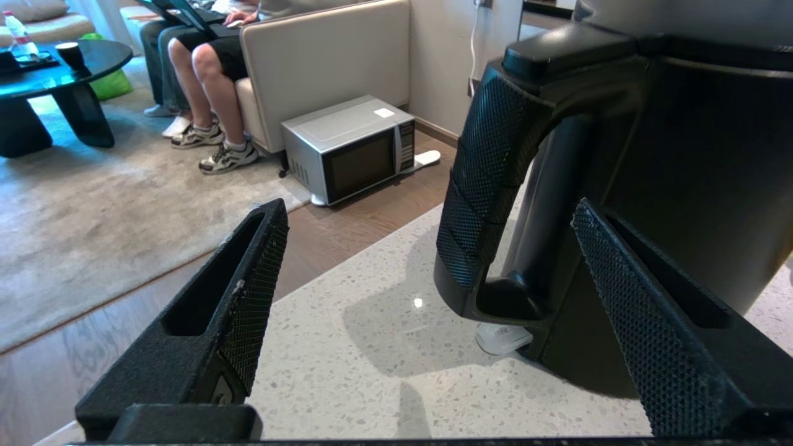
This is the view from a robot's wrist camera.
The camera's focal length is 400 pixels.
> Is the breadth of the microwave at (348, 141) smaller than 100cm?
yes
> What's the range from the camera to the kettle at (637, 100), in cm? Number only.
13.8
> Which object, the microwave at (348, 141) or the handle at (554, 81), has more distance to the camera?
microwave
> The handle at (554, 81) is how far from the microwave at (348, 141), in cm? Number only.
146.3
